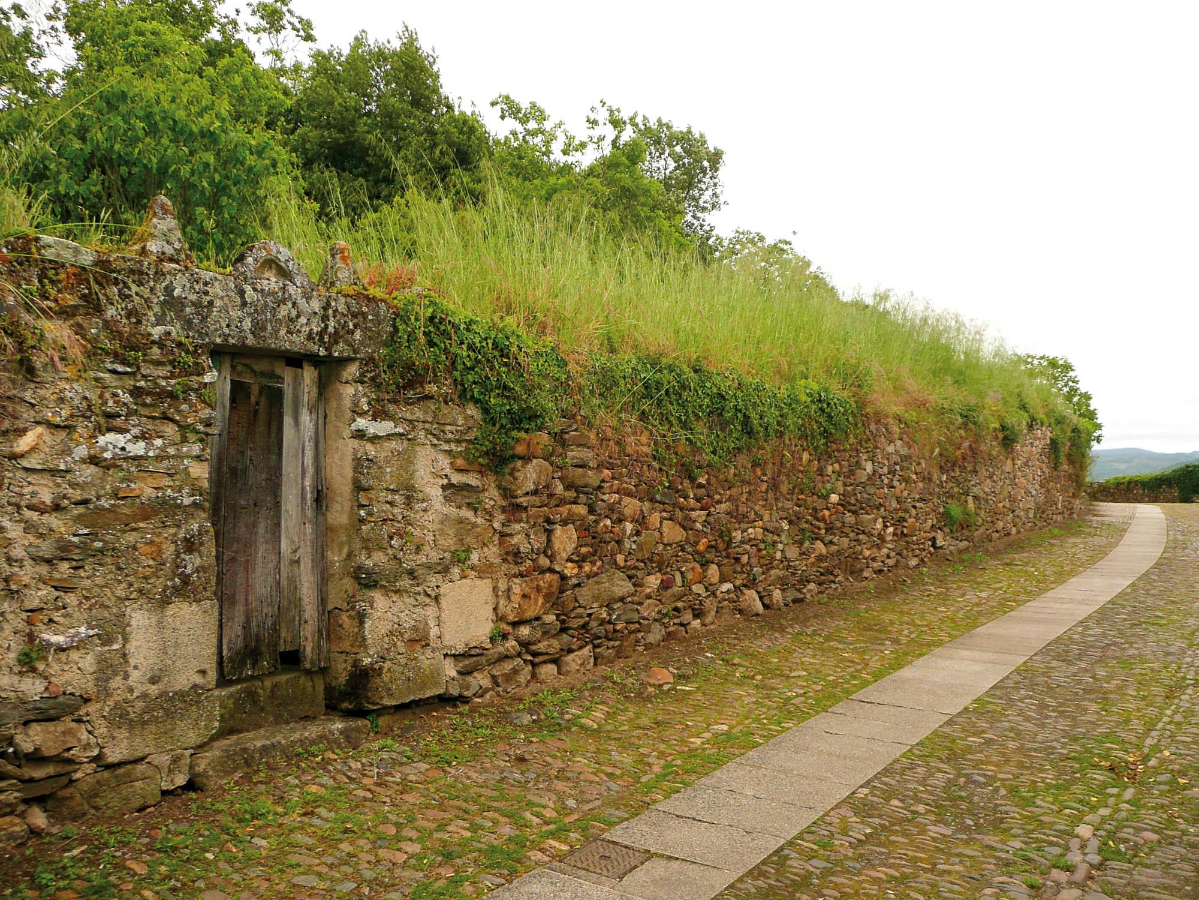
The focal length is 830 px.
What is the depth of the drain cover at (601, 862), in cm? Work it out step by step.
Edges: (563, 863), (651, 856)
Physical size ≈ 40.2 cm
Apparent size = √((651 - 563)² + (863 - 856)²) = 88 px
Depth = focal length · physical size / apparent size = 830 · 40.2 / 88 = 379.2 cm
